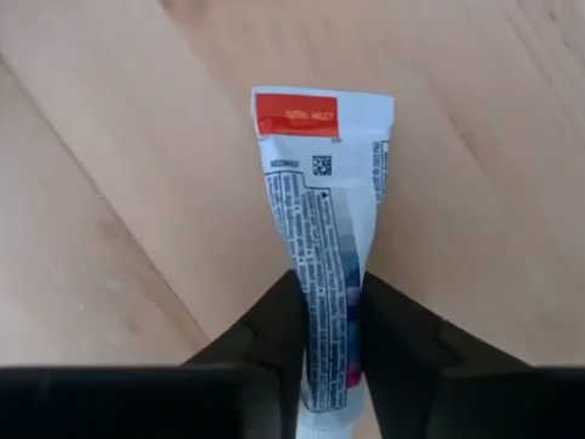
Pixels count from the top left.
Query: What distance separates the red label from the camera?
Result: Maybe 94 mm.
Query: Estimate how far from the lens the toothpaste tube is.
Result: Its depth is about 95 mm.
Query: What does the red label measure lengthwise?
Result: Looks like 19 mm.
